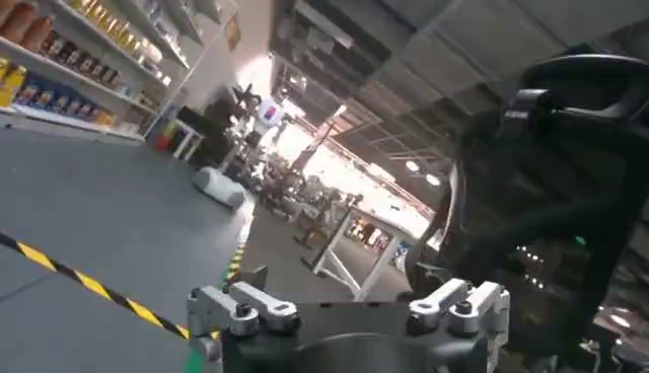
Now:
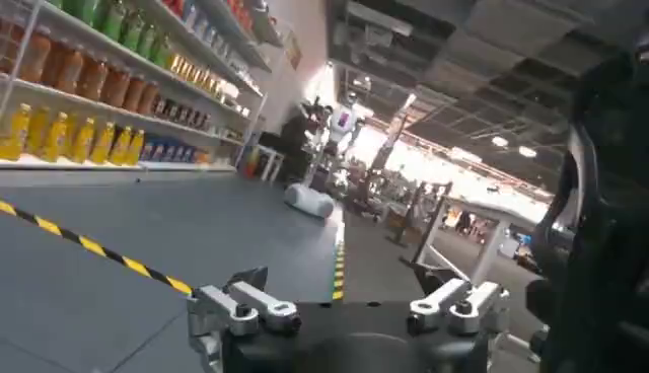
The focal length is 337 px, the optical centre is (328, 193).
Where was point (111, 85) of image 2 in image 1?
out of view
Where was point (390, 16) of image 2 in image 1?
[336, 26]
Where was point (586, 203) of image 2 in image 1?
[450, 228]
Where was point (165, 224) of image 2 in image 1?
[35, 183]
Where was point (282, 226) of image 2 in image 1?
[183, 209]
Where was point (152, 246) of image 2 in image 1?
[7, 205]
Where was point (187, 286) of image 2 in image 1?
[43, 256]
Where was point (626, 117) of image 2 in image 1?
[493, 160]
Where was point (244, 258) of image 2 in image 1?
[128, 236]
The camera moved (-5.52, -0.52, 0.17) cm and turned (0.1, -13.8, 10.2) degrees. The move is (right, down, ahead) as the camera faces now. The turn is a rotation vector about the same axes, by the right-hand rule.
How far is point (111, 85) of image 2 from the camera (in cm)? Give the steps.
Same point in image 1: out of view, so can't triangulate
Depth ≈ 175.5 cm
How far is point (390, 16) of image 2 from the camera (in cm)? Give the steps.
Same point in image 1: (336, 26)
Lens distortion: small
Without the rotation = (336, 26) rotated by (-0.1, 13.8, -10.2) degrees = (388, 17)
Parallax in x = 388 - 390 = -2 px, too small to triangulate
Depth ≈ 475.3 cm
